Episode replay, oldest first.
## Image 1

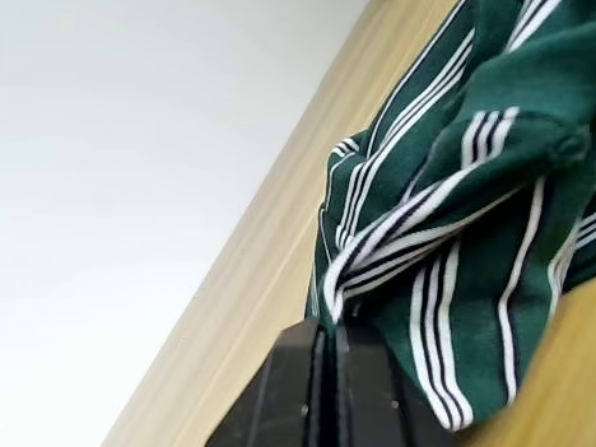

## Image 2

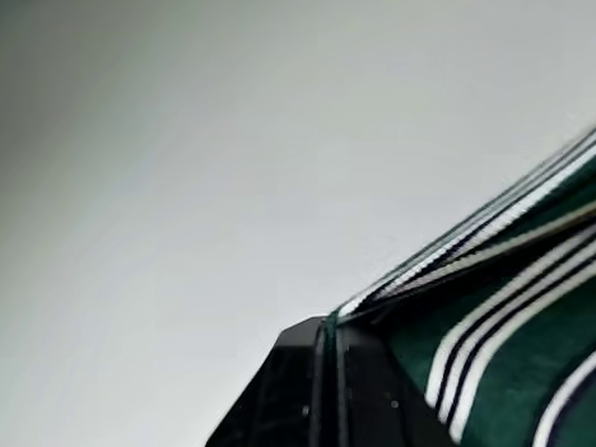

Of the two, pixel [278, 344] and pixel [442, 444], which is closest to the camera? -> Pixel [442, 444]
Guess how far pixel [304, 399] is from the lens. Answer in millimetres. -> 60 mm
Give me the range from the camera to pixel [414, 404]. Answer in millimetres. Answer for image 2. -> 58 mm
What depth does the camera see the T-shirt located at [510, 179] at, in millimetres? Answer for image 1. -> 87 mm
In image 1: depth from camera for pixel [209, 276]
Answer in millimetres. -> 631 mm
